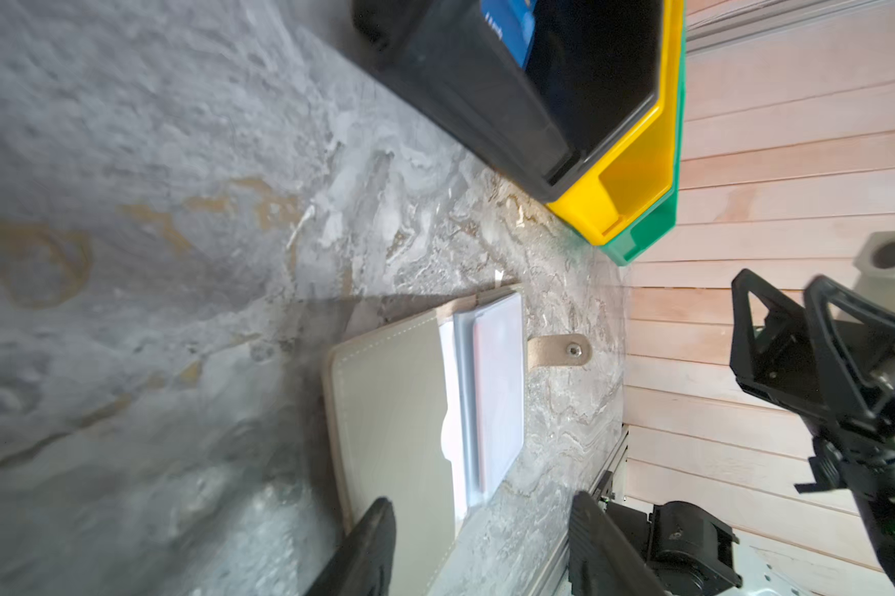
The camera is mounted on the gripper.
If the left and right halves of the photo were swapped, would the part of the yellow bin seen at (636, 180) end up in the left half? yes
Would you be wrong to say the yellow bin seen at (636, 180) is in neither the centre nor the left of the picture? no
